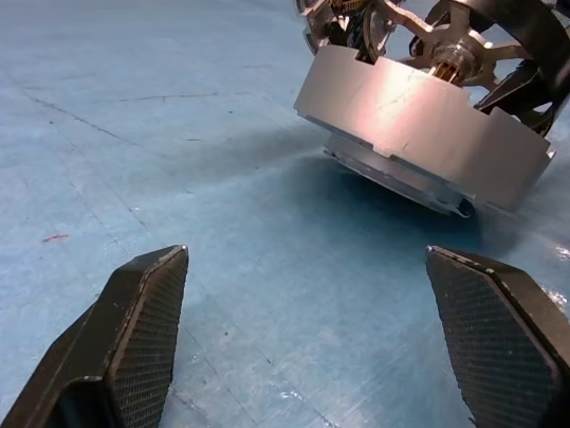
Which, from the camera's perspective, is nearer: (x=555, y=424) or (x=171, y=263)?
(x=555, y=424)

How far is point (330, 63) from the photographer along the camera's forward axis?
0.146m

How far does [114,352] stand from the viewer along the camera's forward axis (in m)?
0.063

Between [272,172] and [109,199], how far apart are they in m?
0.071

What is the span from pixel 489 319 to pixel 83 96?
0.226m

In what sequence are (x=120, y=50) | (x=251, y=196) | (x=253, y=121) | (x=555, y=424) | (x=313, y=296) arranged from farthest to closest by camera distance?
(x=120, y=50), (x=253, y=121), (x=251, y=196), (x=313, y=296), (x=555, y=424)

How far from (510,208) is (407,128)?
4.7 cm

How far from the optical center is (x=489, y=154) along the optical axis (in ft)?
0.418

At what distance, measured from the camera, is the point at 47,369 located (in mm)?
61

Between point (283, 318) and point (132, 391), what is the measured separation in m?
0.060

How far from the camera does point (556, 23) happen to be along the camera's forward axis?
0.127 m

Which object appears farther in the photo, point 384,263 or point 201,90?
point 201,90

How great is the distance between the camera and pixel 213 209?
16.1cm

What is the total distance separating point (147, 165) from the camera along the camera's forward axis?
179 mm

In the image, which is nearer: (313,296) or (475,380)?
(475,380)

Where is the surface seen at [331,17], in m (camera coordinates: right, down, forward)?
(0.018, -0.076, 0.165)

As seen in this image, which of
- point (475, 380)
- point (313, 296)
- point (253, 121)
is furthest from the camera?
point (253, 121)

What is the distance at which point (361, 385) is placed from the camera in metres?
0.109

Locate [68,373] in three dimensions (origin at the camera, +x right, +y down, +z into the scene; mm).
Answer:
(-32, 23, 59)

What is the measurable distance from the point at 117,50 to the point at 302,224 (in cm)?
22.4

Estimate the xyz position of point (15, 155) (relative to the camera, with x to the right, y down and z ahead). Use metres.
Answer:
(-0.113, -0.025, 0.171)

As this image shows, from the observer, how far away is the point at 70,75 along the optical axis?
0.249m

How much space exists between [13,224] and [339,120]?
0.114 meters
